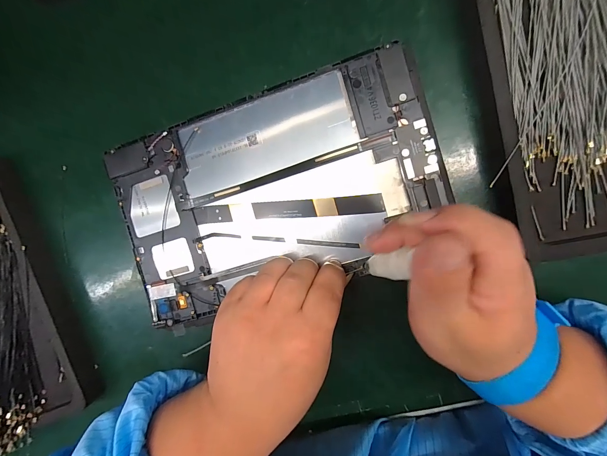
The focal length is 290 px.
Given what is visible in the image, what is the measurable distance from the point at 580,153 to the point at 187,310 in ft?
0.994

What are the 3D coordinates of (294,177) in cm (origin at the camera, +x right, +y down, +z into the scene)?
(-0.6, -3.6, 20.8)

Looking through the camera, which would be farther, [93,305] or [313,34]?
[93,305]

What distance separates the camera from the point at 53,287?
0.262 m

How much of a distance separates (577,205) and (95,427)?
0.350 m

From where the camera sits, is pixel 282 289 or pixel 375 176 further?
pixel 375 176

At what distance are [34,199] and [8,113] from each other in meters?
0.099

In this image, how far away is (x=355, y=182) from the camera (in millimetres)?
204

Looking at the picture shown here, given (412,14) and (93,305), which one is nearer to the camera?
(412,14)

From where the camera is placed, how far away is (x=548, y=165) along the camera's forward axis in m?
0.199

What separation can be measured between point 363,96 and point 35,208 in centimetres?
29.7

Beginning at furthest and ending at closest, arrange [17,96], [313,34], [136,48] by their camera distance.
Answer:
[17,96] > [136,48] > [313,34]

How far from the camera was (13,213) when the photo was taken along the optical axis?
254 mm

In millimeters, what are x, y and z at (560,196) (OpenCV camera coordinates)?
(178, -22, 200)

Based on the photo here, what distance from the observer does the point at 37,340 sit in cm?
26.5

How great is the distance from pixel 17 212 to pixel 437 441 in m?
0.389

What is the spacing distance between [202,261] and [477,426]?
24.1 cm

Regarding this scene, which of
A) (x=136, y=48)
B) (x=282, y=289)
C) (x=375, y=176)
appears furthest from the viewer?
(x=136, y=48)

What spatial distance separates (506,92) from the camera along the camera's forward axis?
0.194 m

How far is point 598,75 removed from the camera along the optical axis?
18.4 centimetres

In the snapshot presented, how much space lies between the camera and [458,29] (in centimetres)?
21.2

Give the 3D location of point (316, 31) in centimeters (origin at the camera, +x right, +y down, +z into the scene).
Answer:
(1.0, -15.2, 22.3)

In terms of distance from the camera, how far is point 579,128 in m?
0.190
